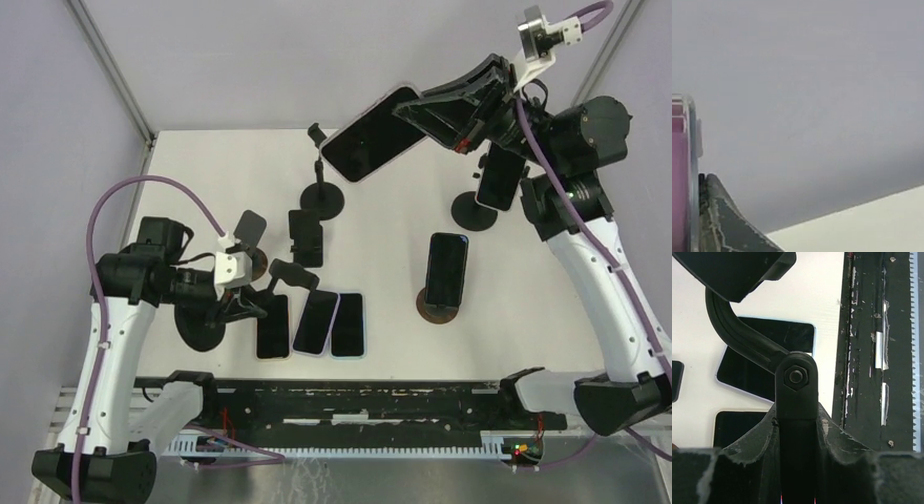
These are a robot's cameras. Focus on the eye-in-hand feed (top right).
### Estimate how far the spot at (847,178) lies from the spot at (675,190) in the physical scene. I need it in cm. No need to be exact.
About 94 cm apart.

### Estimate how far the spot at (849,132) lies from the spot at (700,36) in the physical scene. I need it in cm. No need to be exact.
About 33 cm apart.

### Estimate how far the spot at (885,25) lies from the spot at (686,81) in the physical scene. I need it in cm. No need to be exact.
About 34 cm apart.

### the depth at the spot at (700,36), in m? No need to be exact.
0.81 m, roughly.

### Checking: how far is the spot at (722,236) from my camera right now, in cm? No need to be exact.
It's about 10 cm away.

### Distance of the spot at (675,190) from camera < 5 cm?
Nope.

